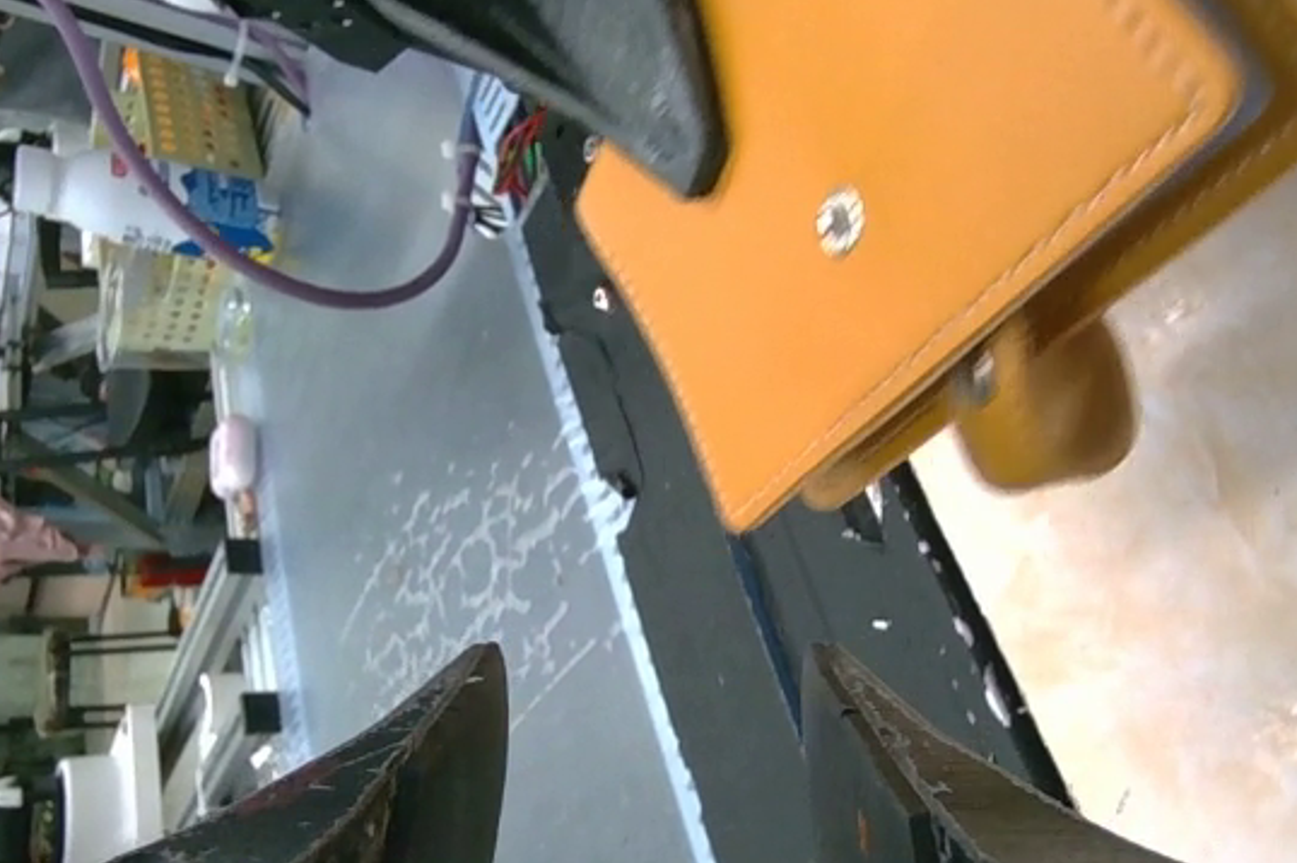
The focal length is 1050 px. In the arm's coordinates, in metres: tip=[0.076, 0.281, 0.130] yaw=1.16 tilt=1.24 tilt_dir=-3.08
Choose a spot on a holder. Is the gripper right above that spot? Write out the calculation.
Holder: pixel (914, 174)
Where the gripper would land: (1116, 662)
Offset right in the picture ≈ 0.043 m (measured parallel to the ground, though from here the point appears left of the landing spot)
Offset up in the picture ≈ 0.060 m
Picture right, in the arm's axes = (cos(yaw), sin(yaw)) = (cos(1.16), sin(1.16)) = (0.399, 0.917)
Picture up, in the arm's axes = (-sin(yaw), cos(yaw)) = (-0.917, 0.399)
Move = offset right × picture right + offset up × picture up = 0.043 × (0.399, 0.917) + 0.060 × (-0.917, 0.399) = (-0.038, 0.063) m
New position = tip + move = (0.076, 0.281) + (-0.038, 0.063) = (0.038, 0.344) m
Length of the move = √((-0.038)² + 0.063²) = 0.074 m
Lined up (within 0.02 m)? 0.074 ≥ 0.02, so no
